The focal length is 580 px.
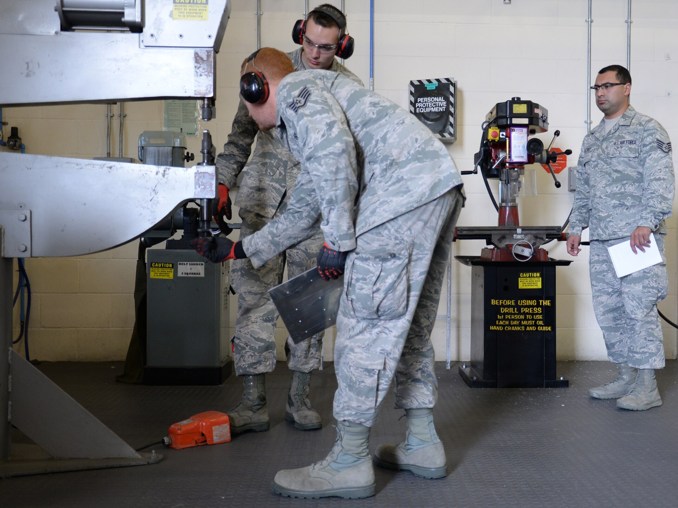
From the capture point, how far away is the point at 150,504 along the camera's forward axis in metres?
1.54

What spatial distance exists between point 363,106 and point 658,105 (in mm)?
2976

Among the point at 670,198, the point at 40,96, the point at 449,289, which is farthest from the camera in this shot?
the point at 449,289

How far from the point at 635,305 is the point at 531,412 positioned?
741 mm

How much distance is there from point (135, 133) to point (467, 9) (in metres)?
2.24

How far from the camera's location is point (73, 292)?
143 inches

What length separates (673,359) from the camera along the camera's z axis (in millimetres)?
3758

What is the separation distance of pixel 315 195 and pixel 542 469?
113 centimetres

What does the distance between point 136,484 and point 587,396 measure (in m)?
2.17

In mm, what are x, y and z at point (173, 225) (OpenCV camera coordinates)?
(-861, -149, 2990)

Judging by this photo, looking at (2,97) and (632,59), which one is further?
(632,59)

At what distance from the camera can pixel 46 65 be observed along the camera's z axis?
164 centimetres

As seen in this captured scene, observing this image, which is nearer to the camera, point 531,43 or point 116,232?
point 116,232

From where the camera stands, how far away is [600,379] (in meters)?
3.20

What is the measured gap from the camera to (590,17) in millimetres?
3684

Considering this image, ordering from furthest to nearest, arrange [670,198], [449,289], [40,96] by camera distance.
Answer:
[449,289]
[670,198]
[40,96]

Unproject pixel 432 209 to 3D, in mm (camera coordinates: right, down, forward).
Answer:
(253, -122, 1558)

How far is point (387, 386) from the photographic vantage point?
5.17 feet

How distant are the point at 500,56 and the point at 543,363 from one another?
1.96 m

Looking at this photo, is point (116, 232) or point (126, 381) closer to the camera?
point (116, 232)

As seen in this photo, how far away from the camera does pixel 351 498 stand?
1602 millimetres

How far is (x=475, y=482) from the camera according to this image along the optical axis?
172 cm

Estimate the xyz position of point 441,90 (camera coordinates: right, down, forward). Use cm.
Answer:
(64, -102, 357)
